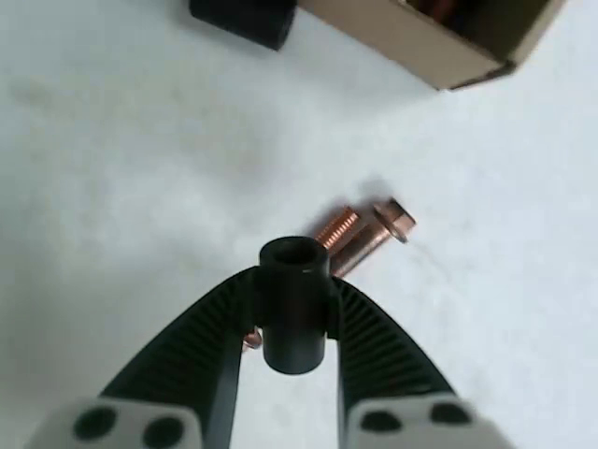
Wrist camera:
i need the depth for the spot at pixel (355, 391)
8.5cm.

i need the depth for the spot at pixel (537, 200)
16.7cm.

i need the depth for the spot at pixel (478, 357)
18.3cm.

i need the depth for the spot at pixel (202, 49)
15.6cm.

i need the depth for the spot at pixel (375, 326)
10.8cm.

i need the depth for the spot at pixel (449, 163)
16.5cm.

